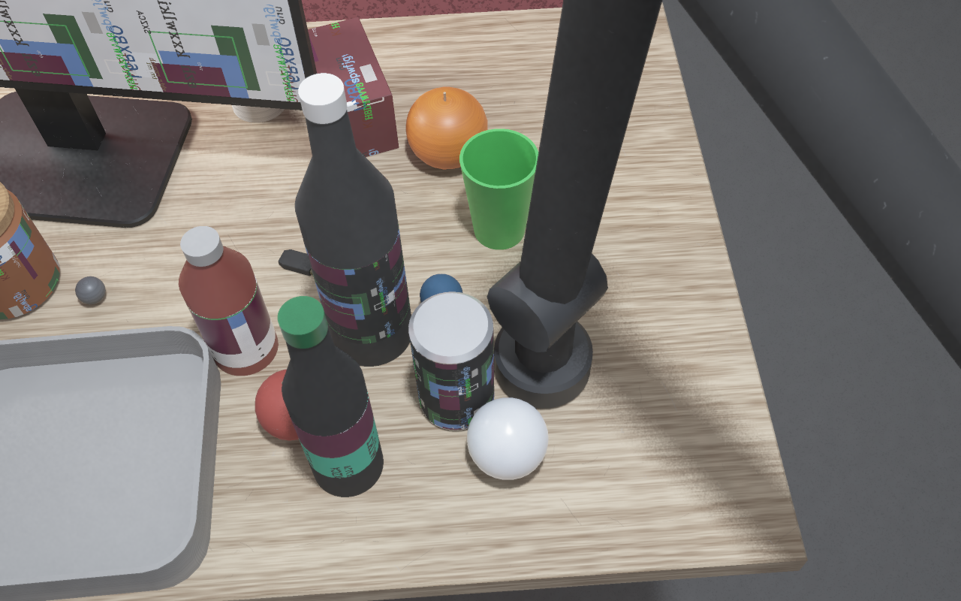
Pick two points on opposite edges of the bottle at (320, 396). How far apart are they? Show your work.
Physical span ≈ 5.7 cm
Edges: (286, 406), (365, 385)
Span in the image = sqrt((365 - 286)^2 + (406 - 385)^2) = 82 px
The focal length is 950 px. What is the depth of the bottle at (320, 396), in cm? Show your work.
Depth = focal length * physical span / span in the image = 950 * 5.7 / 82 = 66.0 cm
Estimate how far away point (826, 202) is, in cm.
216.4
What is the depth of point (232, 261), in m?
0.763
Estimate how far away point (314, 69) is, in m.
0.856
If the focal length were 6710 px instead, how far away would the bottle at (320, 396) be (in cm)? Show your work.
Depth = focal length * physical span / span in the image = 6710 * 5.7 / 82 = 466.4 cm
